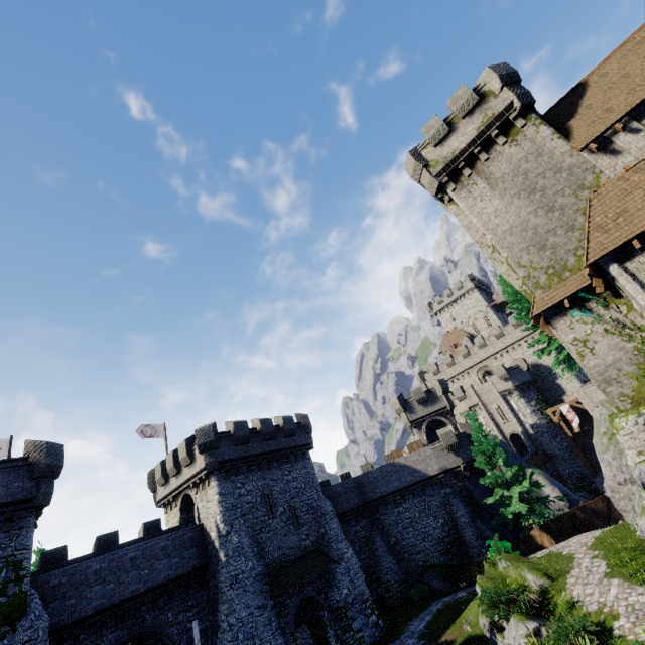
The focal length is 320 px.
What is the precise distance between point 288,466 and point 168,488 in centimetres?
1032

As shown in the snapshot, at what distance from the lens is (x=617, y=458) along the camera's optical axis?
1722 centimetres

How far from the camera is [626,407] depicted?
14.5 meters

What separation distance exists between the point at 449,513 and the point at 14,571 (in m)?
31.4

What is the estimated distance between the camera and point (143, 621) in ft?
63.5

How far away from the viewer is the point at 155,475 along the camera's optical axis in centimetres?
2853

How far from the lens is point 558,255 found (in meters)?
17.0

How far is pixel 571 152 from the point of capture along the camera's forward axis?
1714 cm

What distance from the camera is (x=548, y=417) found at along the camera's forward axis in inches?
1704

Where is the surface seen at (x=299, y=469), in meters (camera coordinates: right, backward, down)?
(-2.03, -28.92, 13.15)

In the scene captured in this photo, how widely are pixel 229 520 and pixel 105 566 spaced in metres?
7.29

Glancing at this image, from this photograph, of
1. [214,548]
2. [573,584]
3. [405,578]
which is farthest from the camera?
[405,578]

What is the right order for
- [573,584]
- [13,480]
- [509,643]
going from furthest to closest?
[13,480] → [573,584] → [509,643]

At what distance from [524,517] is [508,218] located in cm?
2139

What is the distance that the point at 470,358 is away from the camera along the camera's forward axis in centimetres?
5344

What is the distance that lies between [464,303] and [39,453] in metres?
68.3

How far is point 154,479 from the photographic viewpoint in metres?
29.6

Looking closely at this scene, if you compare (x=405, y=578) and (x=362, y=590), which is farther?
(x=405, y=578)

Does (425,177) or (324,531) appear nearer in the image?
(425,177)

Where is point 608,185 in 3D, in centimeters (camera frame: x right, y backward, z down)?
(1301, -1468, -622)

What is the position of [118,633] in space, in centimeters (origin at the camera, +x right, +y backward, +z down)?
(-1166, -1842, 1776)

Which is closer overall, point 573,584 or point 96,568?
point 573,584

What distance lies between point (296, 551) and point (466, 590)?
44.3ft
